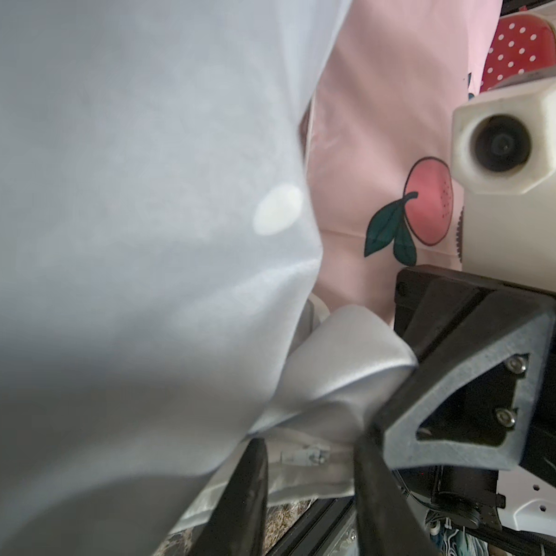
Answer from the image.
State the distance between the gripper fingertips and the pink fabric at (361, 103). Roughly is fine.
0.16 m
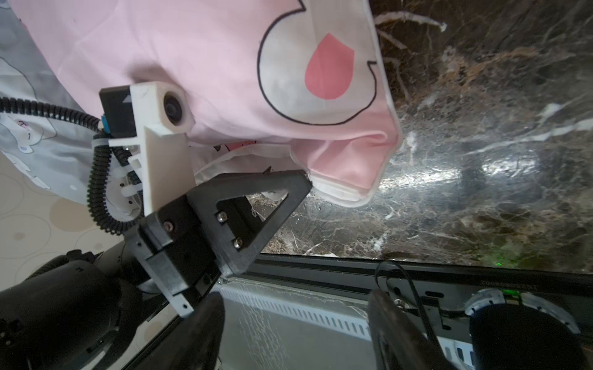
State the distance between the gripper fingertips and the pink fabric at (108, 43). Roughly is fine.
0.20 m
